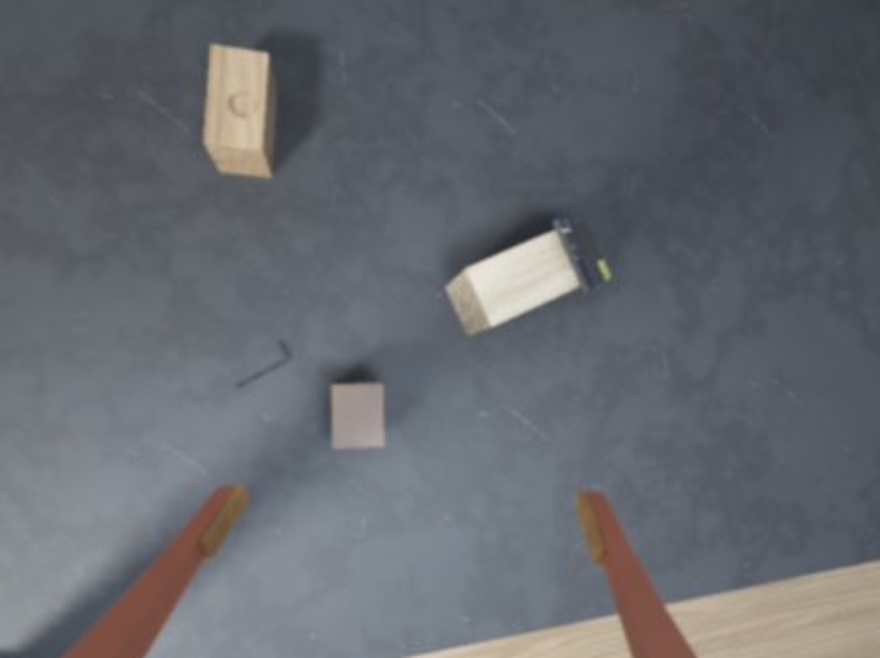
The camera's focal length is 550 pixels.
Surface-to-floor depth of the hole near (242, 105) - 0.5cm
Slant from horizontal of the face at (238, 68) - 0°
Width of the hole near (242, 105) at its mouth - 2.1cm
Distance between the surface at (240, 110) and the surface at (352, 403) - 24.8cm
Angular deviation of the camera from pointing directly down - 12°
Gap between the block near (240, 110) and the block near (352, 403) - 19.2cm
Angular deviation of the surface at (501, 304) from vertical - 90°
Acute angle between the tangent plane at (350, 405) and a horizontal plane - 0°
